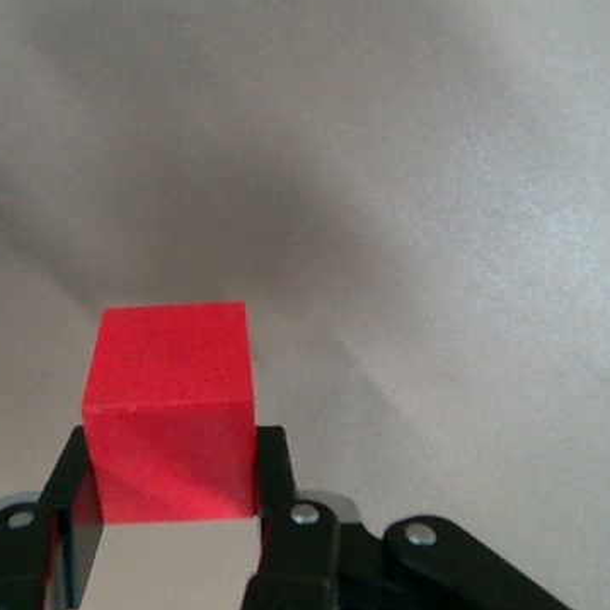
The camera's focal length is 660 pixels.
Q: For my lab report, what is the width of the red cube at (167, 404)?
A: Maybe 3.3 centimeters.
